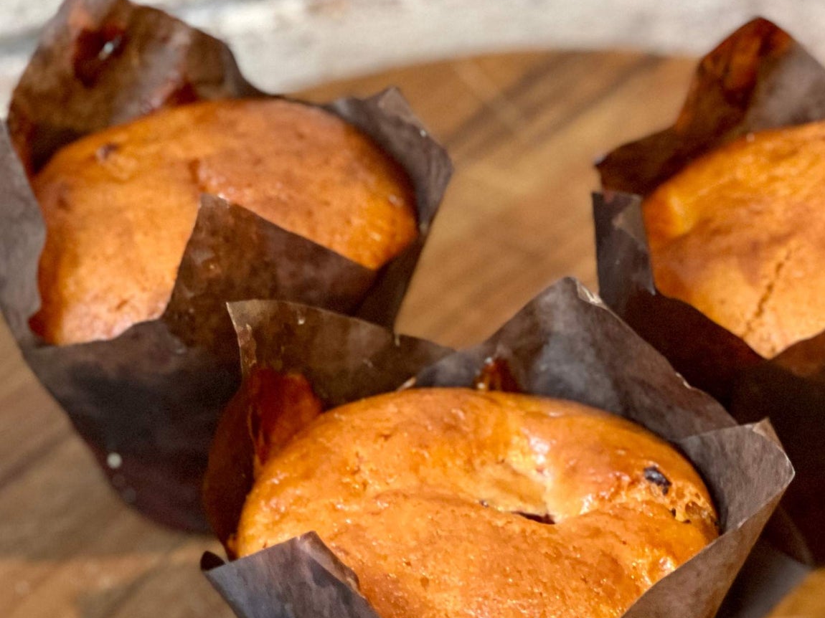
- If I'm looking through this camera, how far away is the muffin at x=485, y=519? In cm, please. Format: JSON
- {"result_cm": 32.7}
